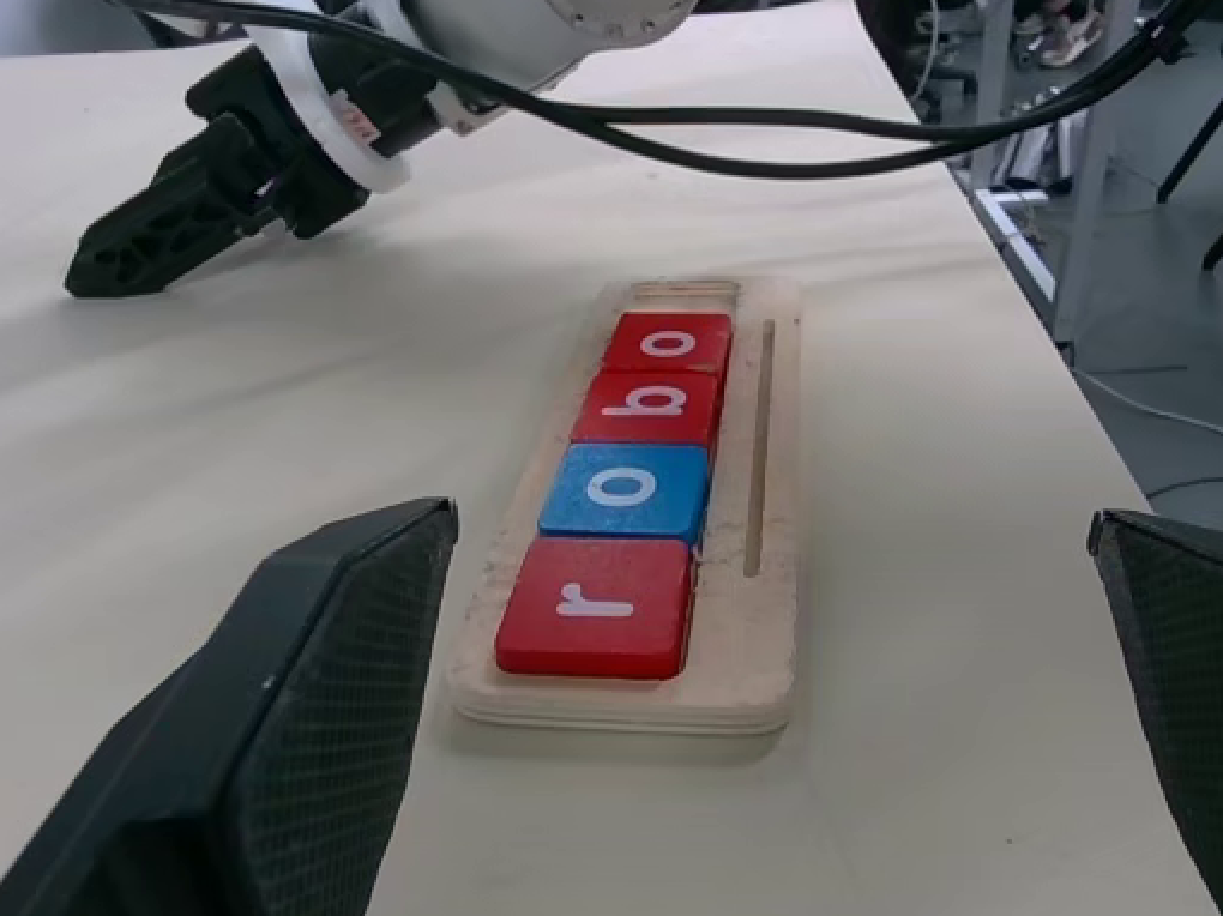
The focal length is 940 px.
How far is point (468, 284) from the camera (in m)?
0.307
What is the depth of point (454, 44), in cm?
29.2
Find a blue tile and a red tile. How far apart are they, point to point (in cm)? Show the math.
Blue tile: pixel (615, 490), depth ≈ 19.5 cm
Red tile: pixel (598, 610), depth ≈ 16.7 cm
Difference across the image ≈ 2.1 cm
Depth difference = 19.5 - 16.7 = 2.8 cm
Distance = sqrt(difference across the image^2 + depth difference^2) = sqrt(2.1^2 + 2.8^2) = 3.5 cm
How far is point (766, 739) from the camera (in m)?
0.157
